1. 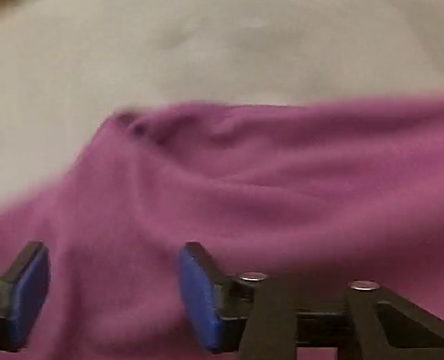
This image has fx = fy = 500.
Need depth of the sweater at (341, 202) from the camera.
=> 15.2 cm
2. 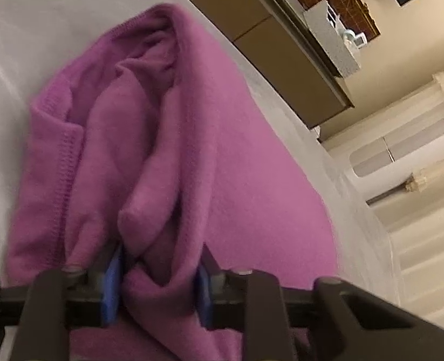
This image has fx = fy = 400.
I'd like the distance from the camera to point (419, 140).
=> 175.8 cm
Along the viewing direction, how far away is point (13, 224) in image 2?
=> 14.4 cm
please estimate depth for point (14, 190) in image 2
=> 15.5 cm
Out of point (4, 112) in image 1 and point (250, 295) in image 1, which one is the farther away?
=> point (4, 112) in image 1
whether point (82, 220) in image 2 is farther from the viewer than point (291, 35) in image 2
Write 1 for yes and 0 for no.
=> 0
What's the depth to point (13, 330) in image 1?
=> 8.2 cm
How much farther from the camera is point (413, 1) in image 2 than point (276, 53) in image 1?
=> 140.7 cm
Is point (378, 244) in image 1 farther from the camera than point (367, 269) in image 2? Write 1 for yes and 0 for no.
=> 0
